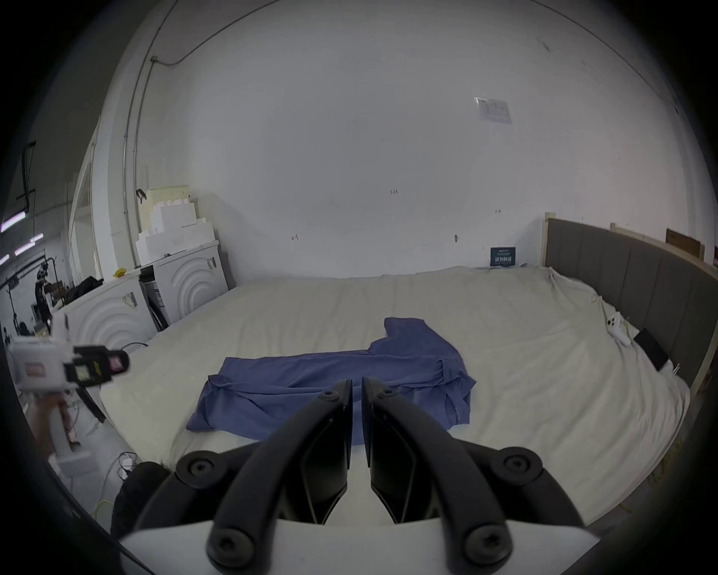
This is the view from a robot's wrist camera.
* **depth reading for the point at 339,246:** 127.7 cm.
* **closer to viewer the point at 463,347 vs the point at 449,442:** The point at 449,442.
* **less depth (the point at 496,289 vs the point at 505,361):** The point at 505,361.
